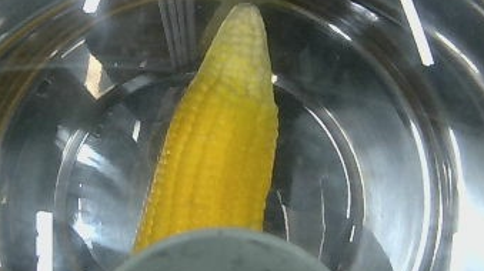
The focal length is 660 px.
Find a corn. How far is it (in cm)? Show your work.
Position in the image: (213, 177)
Edges: (171, 121), (274, 150)
Apparent size = sqrt((274 - 171)**2 + (150 - 121)**2) = 107 px
Actual size ~ 4.0 cm
Distance from the camera = focal length * actual size / apparent size = 660 * 4.0 / 107 = 24.7 cm
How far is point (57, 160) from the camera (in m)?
0.272
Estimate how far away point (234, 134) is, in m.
0.238
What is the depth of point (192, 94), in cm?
24.7
